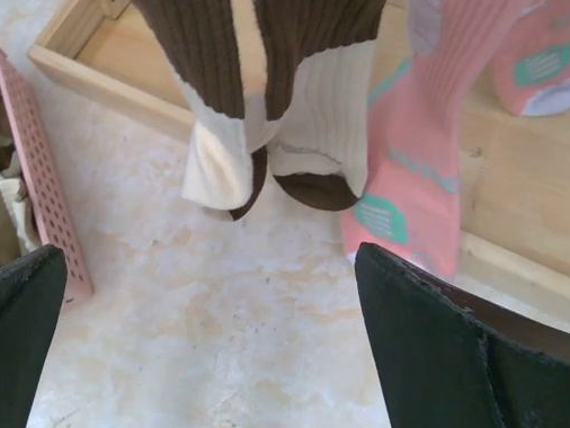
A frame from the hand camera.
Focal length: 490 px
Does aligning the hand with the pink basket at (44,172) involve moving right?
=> no
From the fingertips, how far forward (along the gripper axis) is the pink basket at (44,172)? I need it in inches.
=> approx. 8.9 in
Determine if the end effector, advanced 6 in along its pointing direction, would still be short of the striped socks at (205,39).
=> no
